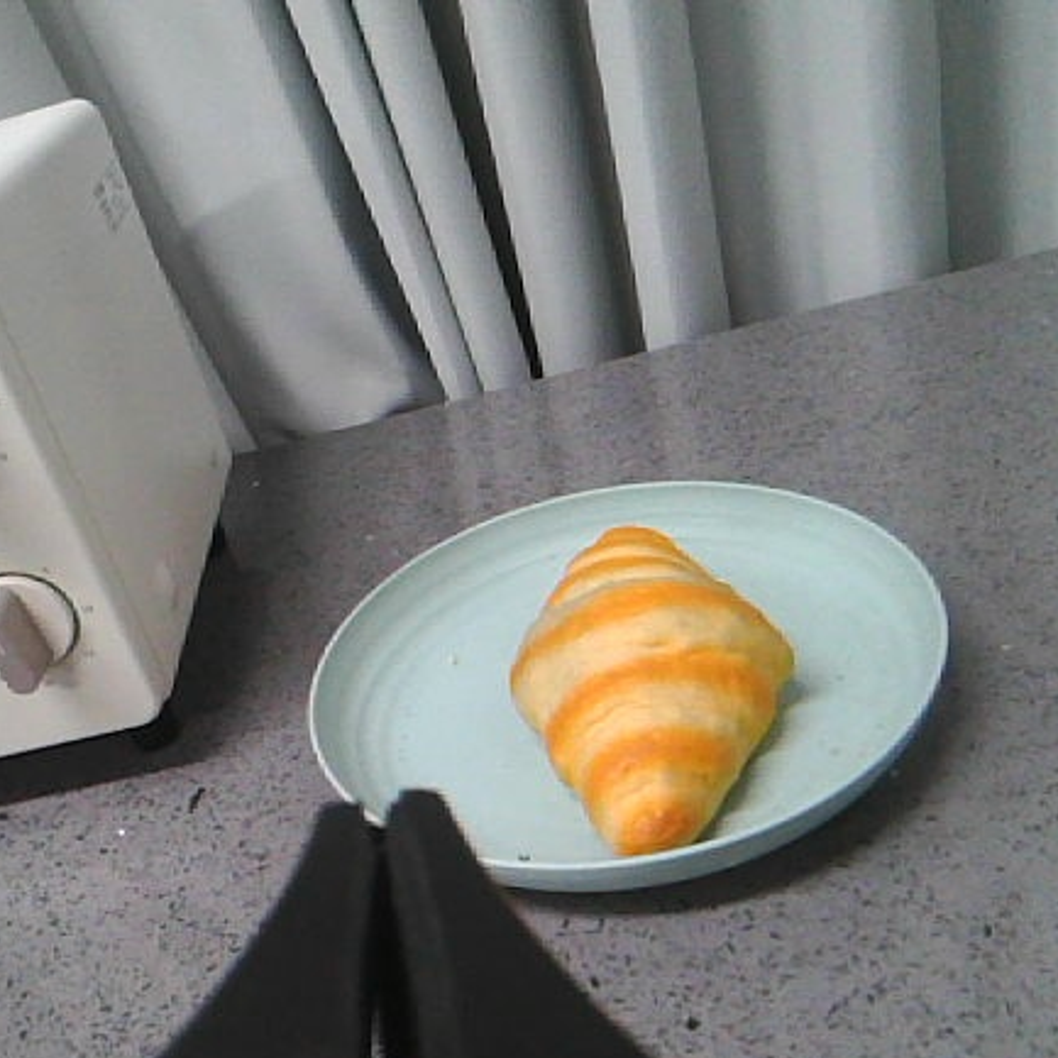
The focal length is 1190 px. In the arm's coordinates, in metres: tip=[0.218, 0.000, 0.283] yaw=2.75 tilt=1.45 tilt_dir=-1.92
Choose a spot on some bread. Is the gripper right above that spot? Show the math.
Bread: at (648, 687)
Going straight down, the gripper lands: below the picture
Error right in the picture ≈ 0.039 m
Error up in the picture ≈ 0.190 m
Picture right, in the arm's axes = (cos(yaw), sin(yaw)) = (cos(2.75), sin(2.75)) = (-0.924, 0.382)
Picture up, in the arm's axes = (-sin(yaw), cos(yaw)) = (-0.382, -0.924)
Move = error right * picture right + error up * picture up = 0.039 * (-0.924, 0.382) + 0.190 * (-0.382, -0.924) = (-0.109, -0.161) m
Target = tip + move = (0.218, 0.000) + (-0.109, -0.161) = (0.109, -0.161) m
Length of the move = sqrt((-0.109)^2 + (-0.161)^2) = 0.194 m
Lined up (within 0.02 m)? 0.194 >= 0.02, so no
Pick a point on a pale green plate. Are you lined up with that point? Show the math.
Pale green plate: at (416, 709)
Going straight down, the gripper lands: below the picture
Error right in the picture ≈ -0.036 m
Error up in the picture ≈ 0.259 m
Picture right, in the arm's axes = (cos(yaw), sin(yaw)) = (cos(2.75), sin(2.75)) = (-0.924, 0.382)
Picture up, in the arm's axes = (-sin(yaw), cos(yaw)) = (-0.382, -0.924)
Move = error right * picture right + error up * picture up = -0.036 * (-0.924, 0.382) + 0.259 * (-0.382, -0.924) = (-0.066, -0.253) m
Target = tip + move = (0.218, 0.000) + (-0.066, -0.253) = (0.152, -0.253) m
Length of the move = sqrt((-0.066)^2 + (-0.253)^2) = 0.261 m
Lined up (within 0.02 m)? 0.261 >= 0.02, so no
